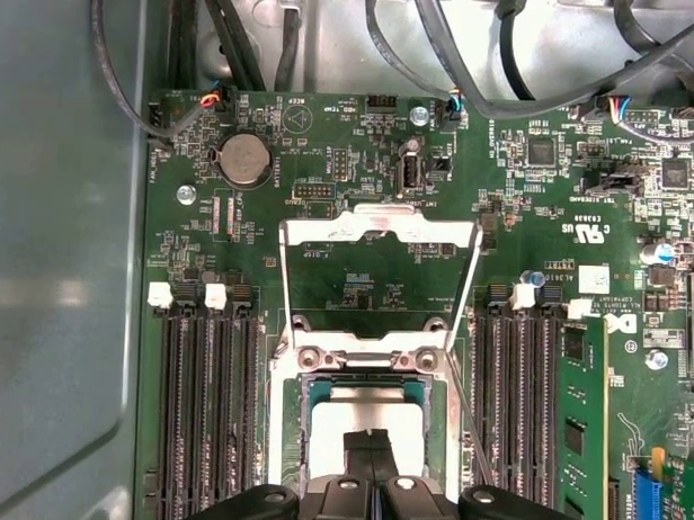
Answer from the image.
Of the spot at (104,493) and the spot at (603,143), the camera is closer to the spot at (104,493).
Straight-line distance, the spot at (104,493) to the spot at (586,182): 221mm.
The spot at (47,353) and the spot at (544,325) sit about 171mm from each other.
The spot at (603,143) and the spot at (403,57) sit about 94mm from each other.
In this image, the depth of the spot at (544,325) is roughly 178mm.
